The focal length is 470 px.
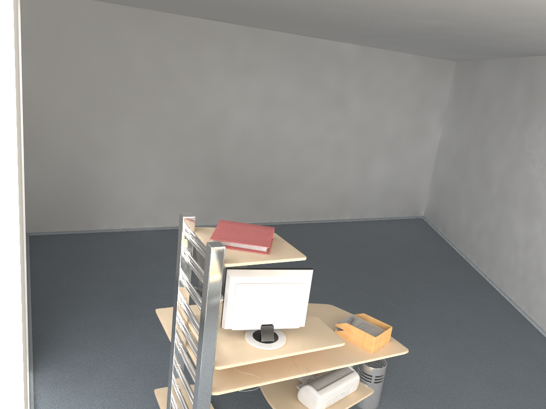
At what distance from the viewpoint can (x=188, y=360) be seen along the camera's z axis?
8.93ft

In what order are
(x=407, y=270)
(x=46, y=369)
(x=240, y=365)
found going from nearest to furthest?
(x=240, y=365)
(x=46, y=369)
(x=407, y=270)

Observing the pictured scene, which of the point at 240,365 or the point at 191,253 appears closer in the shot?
the point at 240,365

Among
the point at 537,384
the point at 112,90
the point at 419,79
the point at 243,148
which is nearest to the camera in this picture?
the point at 537,384

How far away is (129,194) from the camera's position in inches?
261

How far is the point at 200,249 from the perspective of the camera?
8.20 ft

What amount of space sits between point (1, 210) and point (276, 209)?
7.22m

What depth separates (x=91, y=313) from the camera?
4.50 m

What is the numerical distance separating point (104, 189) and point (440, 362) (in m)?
4.68

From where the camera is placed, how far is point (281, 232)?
294 inches

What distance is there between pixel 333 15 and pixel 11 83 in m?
4.36

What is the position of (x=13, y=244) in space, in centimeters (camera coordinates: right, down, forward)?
(-33, 5, 61)

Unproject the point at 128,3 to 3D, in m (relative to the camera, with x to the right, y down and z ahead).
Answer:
(-1.73, -2.40, 5.66)

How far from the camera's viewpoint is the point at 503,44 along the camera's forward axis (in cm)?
516

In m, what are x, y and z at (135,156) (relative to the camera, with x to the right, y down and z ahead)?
(-1.89, -0.66, 6.51)

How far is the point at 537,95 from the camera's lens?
5.86m

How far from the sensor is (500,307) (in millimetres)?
5739

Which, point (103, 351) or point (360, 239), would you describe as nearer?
point (103, 351)

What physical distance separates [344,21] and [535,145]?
2.90 m

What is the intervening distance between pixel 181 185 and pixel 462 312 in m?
4.11

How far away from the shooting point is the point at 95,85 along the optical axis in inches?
237

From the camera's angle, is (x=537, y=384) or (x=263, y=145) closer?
(x=537, y=384)

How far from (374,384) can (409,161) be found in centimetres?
594
